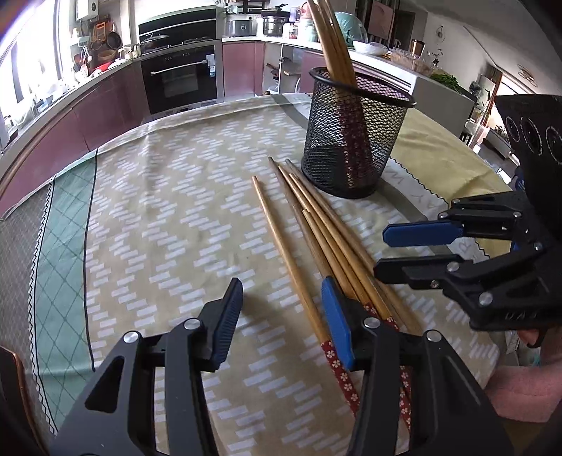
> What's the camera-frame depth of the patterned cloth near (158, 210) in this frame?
16 centimeters
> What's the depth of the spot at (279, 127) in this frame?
26 centimeters
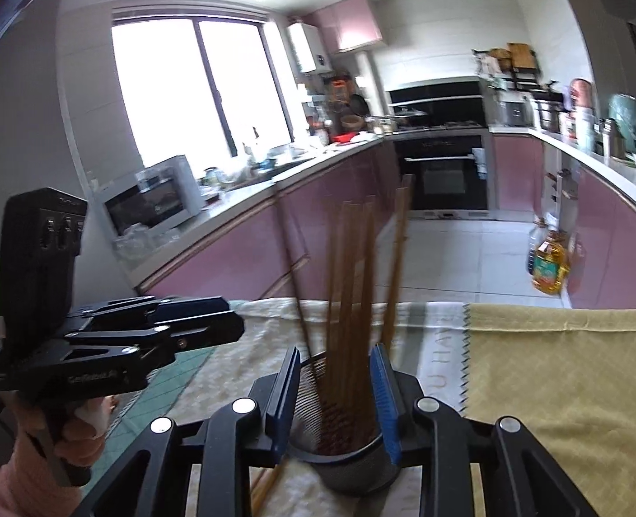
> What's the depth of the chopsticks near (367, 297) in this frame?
18 centimeters
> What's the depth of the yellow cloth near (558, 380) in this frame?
17 centimeters
